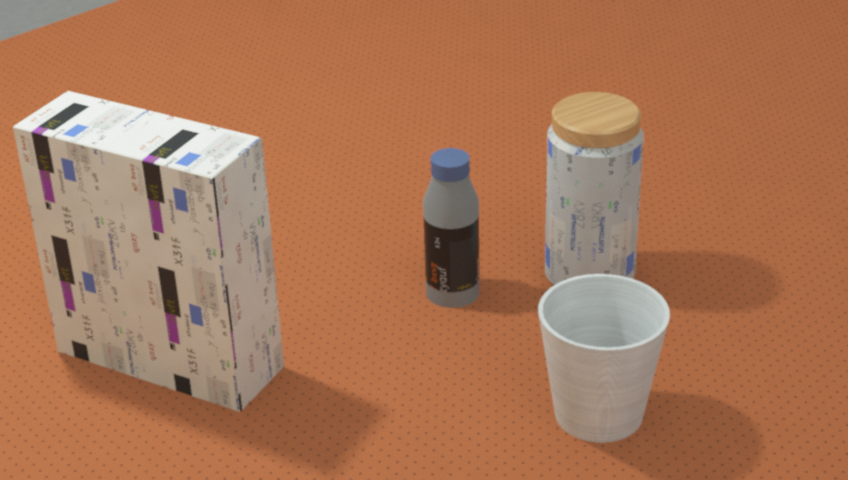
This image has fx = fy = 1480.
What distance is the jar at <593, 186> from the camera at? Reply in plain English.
Its depth is about 112.9 cm.

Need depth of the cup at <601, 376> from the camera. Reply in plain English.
Approximately 99.9 cm.

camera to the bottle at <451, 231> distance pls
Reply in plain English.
Estimated at 114.6 cm.

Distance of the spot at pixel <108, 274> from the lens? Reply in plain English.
It's roughly 107.3 cm from the lens.

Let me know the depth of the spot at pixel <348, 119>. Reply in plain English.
It's 145.9 cm away.

